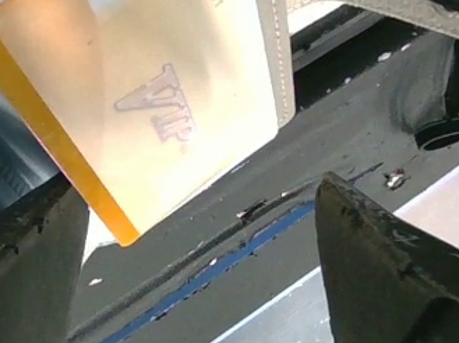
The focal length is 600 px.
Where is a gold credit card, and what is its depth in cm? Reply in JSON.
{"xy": [119, 49], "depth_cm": 12.3}
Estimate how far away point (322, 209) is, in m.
0.133
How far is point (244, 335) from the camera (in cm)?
29.5
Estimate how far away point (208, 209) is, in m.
0.203
